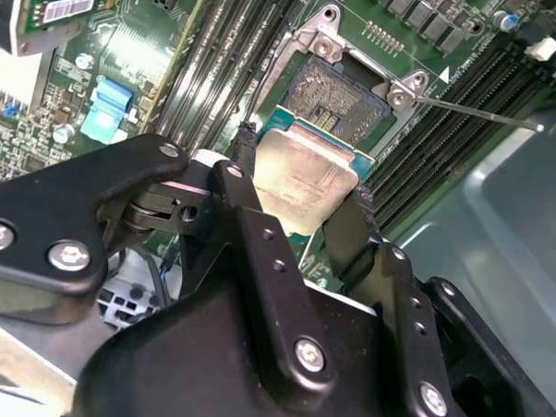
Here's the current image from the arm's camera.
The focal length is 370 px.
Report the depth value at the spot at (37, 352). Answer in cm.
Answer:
5.5
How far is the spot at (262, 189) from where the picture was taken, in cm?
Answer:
14.8
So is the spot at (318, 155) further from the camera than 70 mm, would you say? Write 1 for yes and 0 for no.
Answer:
1
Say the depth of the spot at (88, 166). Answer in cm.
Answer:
8.1
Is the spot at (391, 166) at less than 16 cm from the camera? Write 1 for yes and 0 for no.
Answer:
0
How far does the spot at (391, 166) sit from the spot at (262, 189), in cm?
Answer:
9.5
